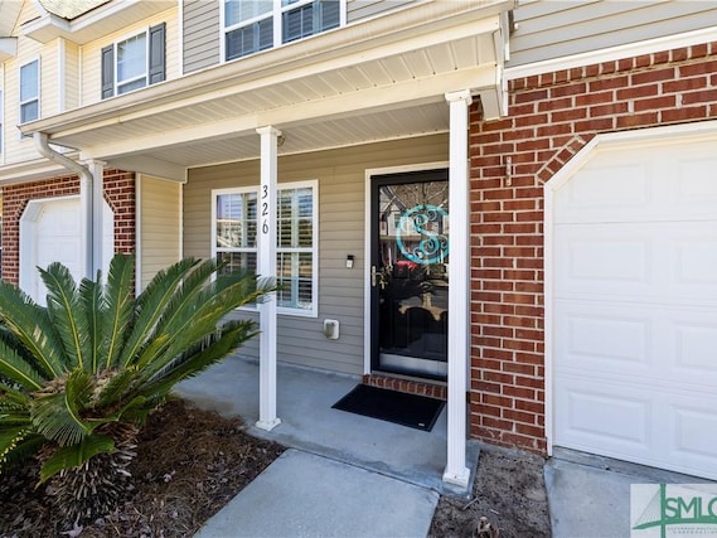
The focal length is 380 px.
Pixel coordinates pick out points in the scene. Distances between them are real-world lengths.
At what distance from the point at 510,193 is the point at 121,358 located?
2.81m

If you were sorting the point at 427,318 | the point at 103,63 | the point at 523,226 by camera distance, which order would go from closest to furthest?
the point at 523,226, the point at 427,318, the point at 103,63

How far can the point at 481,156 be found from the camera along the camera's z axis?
9.28 ft

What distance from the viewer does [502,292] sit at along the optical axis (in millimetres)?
2778

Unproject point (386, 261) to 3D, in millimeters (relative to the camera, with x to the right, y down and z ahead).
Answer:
(293, -79, 4021)

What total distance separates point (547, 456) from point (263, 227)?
2.65m

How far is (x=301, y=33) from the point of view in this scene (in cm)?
427

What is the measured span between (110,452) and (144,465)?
1.90ft

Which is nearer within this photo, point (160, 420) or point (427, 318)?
point (160, 420)

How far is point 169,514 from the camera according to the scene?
210 centimetres

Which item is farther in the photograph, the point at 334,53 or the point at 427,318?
the point at 427,318

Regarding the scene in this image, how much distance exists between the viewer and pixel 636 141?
248cm

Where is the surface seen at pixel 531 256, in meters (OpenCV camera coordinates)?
(1.21, -0.09, 2.69)

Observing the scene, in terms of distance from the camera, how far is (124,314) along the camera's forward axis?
2.51 meters

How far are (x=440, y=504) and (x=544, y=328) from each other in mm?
1333

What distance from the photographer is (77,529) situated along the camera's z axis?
1.96m

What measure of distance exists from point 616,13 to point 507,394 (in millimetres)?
2638

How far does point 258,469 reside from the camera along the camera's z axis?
99.9 inches

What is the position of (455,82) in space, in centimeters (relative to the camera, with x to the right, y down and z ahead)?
(59, -113, 234)

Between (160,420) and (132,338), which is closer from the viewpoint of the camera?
(132,338)

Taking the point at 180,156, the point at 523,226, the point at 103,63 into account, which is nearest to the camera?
the point at 523,226

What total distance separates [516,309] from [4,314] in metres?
3.18

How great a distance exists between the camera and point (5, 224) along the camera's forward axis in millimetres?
6463
